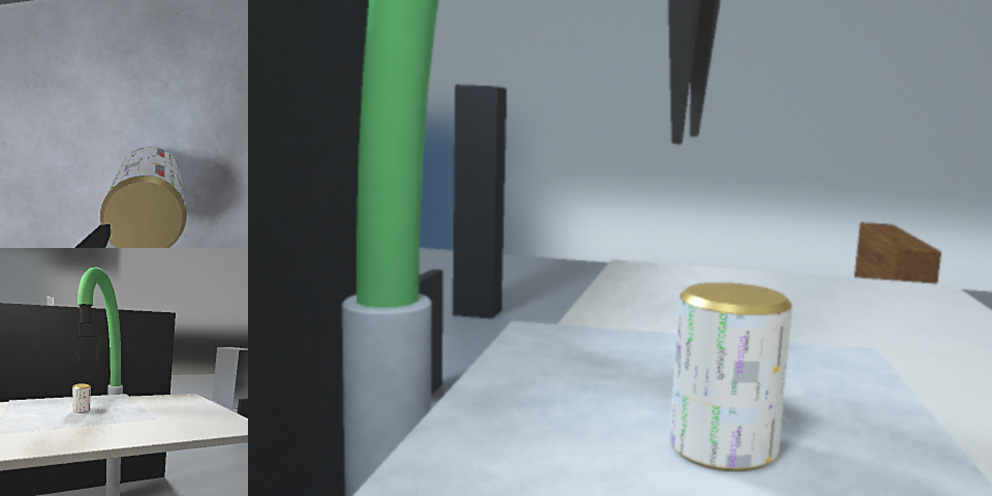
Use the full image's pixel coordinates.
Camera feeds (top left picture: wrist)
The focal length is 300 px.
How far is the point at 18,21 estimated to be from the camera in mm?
353

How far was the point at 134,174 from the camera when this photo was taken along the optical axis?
0.845 ft

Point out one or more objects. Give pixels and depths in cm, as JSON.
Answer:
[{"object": "can", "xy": [145, 203], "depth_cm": 25.1}]

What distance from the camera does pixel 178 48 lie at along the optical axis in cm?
33.2

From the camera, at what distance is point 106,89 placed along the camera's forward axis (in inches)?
13.84

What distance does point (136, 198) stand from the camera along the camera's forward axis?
0.252m

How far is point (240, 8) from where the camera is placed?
12.40 inches

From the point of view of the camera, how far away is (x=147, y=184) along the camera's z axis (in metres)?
0.248

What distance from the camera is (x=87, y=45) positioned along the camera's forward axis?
347mm
